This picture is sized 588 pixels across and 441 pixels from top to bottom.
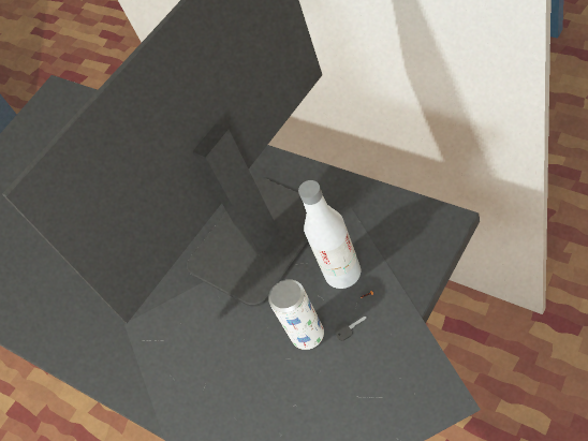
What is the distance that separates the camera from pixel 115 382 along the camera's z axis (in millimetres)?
1262

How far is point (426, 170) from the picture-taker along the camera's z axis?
1740mm

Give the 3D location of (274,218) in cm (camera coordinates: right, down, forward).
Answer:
(-3.4, -0.4, 135.1)

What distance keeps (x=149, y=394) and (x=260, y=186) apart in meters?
0.41

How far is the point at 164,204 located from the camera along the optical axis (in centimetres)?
110.6

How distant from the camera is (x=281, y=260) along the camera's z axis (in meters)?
1.30

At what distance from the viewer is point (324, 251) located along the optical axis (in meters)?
1.16

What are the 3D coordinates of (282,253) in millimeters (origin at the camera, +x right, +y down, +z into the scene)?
(-19, 55, 1305)

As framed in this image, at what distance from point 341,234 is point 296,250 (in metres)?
0.17

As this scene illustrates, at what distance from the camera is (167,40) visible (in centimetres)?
99.4

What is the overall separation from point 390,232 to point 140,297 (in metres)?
0.42

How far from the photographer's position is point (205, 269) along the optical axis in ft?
4.35

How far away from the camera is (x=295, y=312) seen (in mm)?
1108

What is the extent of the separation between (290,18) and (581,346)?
120.8 cm

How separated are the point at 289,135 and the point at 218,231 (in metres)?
0.63

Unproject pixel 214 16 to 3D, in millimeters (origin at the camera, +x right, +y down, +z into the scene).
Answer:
(-106, -270, 1047)

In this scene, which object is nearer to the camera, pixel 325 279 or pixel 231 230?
pixel 325 279

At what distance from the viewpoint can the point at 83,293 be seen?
1379 mm

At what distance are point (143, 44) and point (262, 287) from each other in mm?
469
